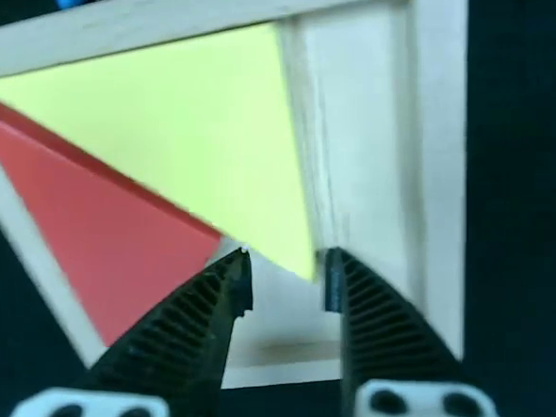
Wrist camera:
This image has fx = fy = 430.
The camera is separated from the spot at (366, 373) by 8.6 cm.
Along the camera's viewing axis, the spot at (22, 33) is 10.2 cm out.
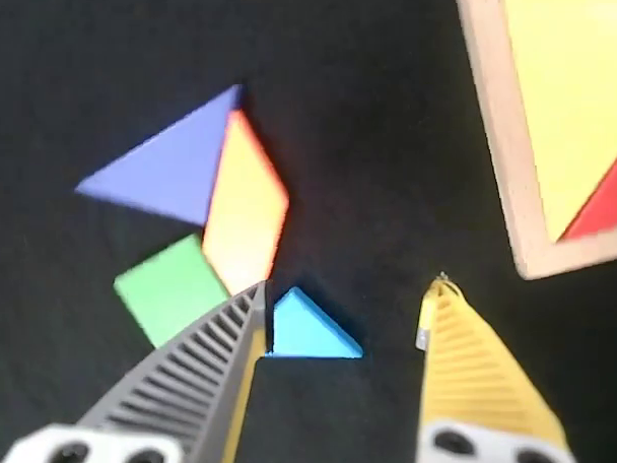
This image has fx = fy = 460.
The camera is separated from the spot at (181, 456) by 6.9 cm.
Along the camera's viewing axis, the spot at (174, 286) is 15.9 cm out.
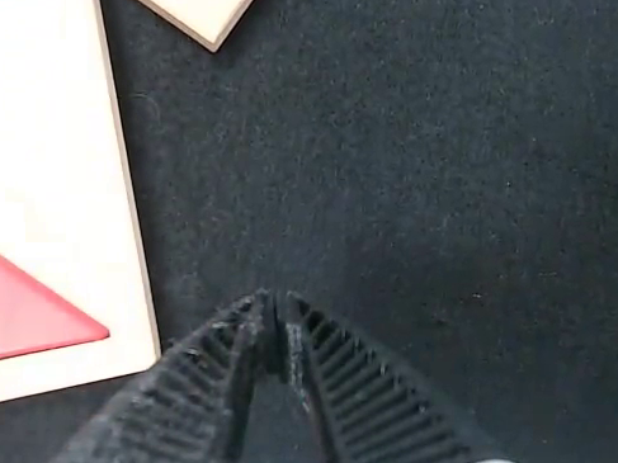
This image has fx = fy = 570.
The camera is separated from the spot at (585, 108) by 17.8 cm.
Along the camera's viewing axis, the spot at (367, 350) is 11.3 cm out.
